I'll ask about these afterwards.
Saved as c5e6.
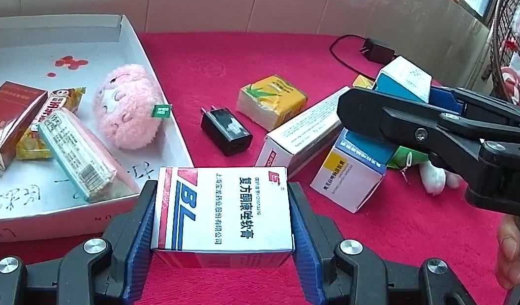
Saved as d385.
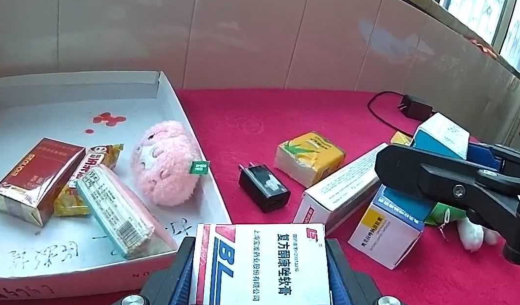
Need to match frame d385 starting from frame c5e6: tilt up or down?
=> Up
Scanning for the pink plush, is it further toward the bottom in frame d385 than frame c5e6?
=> Yes
